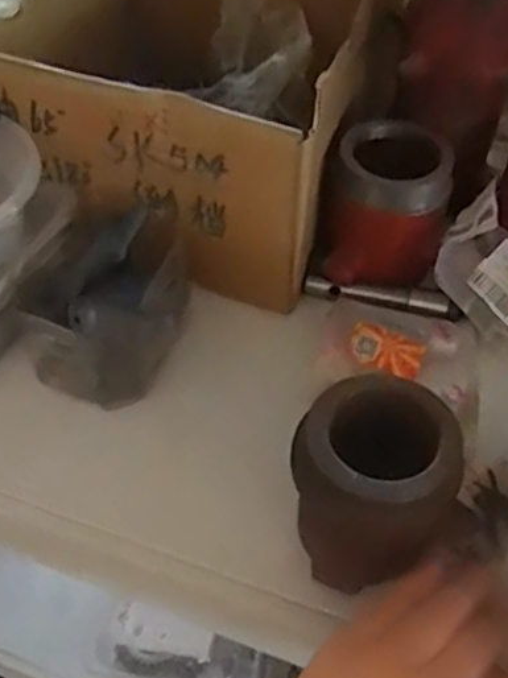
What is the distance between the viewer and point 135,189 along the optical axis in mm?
432

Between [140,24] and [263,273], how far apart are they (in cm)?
24.1

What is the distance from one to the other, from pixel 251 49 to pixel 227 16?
28mm

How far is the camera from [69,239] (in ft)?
1.36

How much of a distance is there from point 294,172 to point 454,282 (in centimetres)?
12.2

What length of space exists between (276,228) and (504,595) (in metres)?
0.21

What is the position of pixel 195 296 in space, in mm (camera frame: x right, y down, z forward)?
(-35, -26, 468)

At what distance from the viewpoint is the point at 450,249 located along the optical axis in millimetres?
443

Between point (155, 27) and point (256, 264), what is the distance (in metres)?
0.23

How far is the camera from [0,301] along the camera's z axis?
15.45 inches

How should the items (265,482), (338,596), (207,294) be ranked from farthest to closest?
(207,294)
(265,482)
(338,596)

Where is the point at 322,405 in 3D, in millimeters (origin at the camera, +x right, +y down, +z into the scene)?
(30, 29, 328)

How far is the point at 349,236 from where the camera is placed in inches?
17.66

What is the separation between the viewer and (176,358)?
43.7 cm

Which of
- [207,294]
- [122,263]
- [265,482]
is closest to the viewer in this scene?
[265,482]

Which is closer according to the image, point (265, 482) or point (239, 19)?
point (265, 482)

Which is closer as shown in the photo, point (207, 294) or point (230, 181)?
point (230, 181)

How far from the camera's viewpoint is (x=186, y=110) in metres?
0.38

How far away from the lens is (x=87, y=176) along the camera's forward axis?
17.15 inches

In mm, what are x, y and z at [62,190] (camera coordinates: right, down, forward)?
(-110, -85, 444)

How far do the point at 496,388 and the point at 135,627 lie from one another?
365 mm

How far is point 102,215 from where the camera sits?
418 mm

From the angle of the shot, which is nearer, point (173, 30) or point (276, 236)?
point (276, 236)
